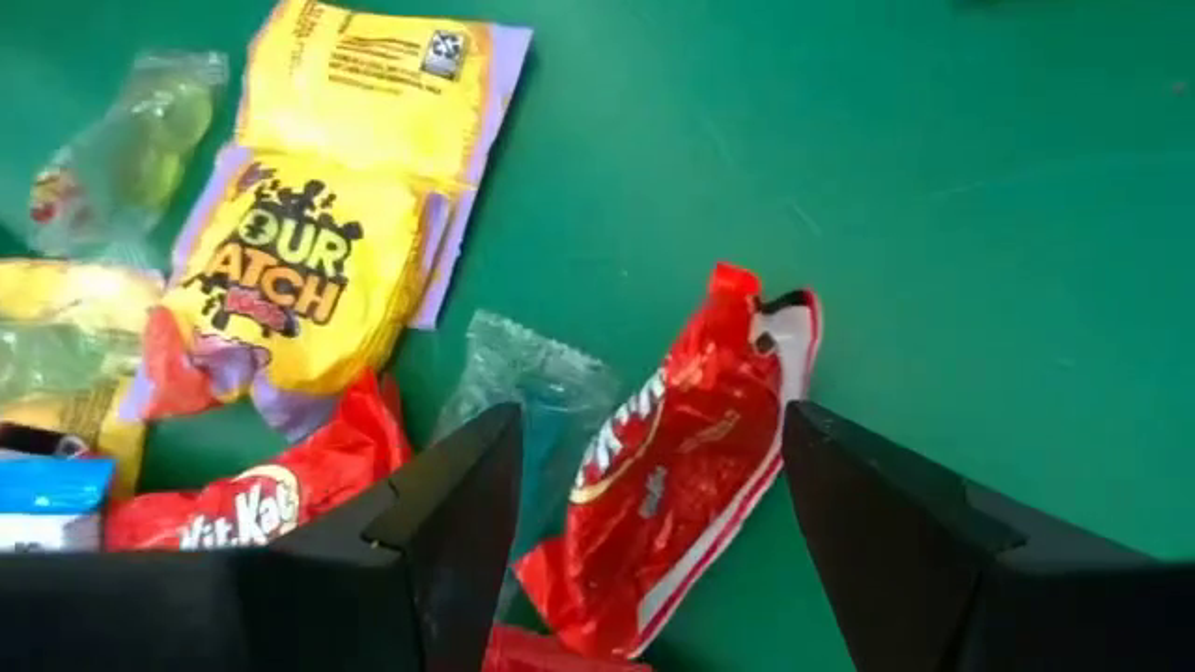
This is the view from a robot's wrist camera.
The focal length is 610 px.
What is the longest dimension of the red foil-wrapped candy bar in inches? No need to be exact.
3

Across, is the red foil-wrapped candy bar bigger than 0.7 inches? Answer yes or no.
yes

